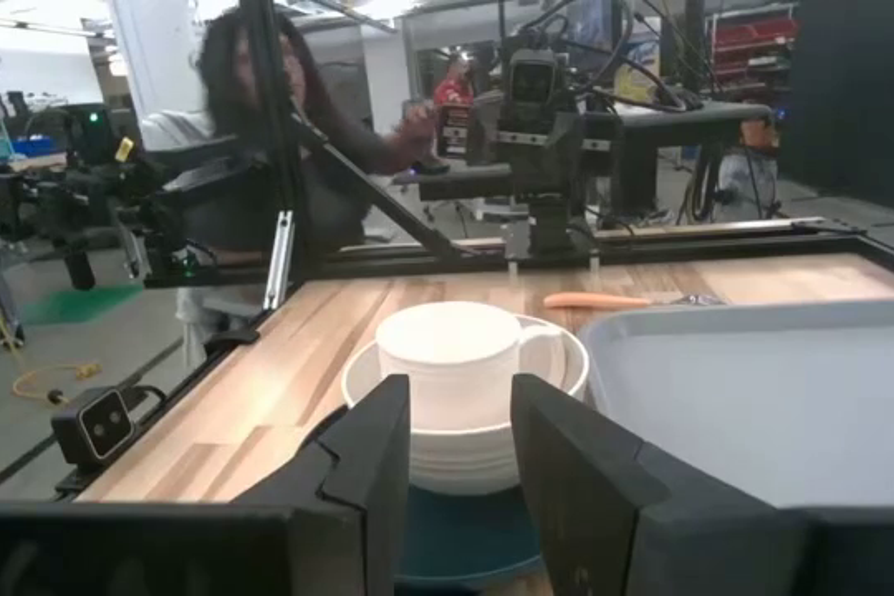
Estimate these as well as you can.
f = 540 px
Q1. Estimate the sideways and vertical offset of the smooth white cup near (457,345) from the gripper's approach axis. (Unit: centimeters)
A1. Right 1.6 cm; down 7.3 cm.

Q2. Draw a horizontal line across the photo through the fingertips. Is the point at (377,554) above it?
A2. No.

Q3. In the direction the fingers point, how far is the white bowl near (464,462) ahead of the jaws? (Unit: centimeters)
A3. 14.0 cm.

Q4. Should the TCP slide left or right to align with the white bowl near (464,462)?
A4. Right.

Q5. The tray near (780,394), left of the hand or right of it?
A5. Right.

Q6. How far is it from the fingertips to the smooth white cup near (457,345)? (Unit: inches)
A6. 7.6 in.

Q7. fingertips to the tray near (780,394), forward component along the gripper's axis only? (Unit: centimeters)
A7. 25.7 cm.

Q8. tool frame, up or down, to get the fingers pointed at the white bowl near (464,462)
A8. Down.

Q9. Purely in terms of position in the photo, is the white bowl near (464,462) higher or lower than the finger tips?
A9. Lower.

